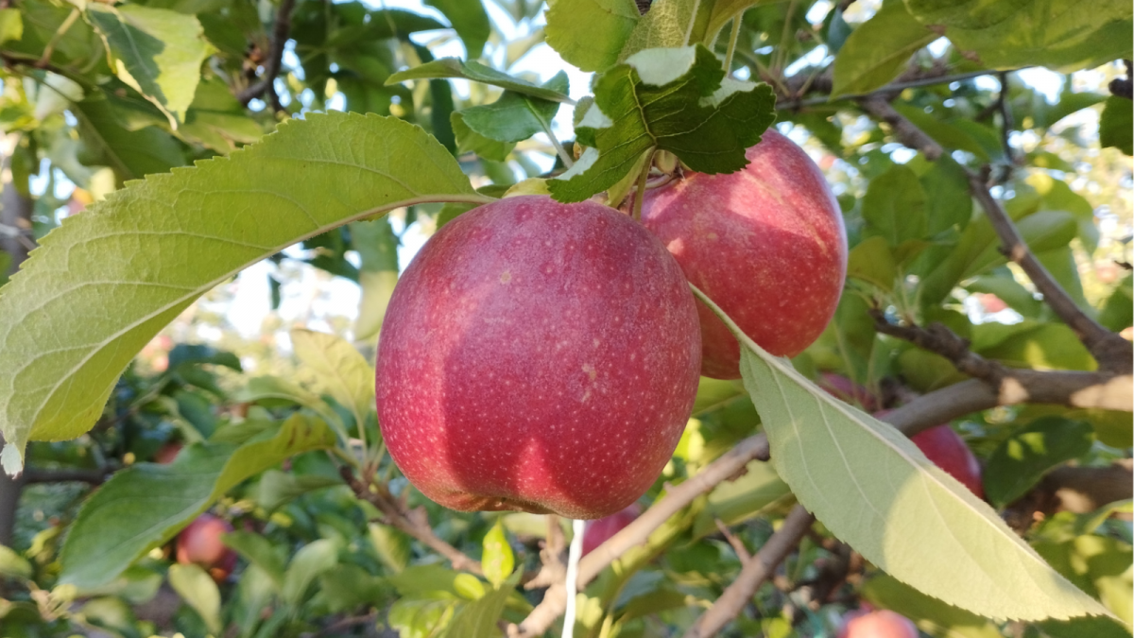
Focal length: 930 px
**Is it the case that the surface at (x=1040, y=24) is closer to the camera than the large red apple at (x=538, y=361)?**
No

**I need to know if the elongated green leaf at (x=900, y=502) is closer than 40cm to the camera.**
Yes

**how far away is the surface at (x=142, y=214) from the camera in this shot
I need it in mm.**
192mm

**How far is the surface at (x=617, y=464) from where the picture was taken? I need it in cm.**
22.0cm

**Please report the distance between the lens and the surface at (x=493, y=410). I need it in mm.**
214mm

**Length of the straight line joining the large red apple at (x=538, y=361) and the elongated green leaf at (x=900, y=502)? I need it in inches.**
3.6in

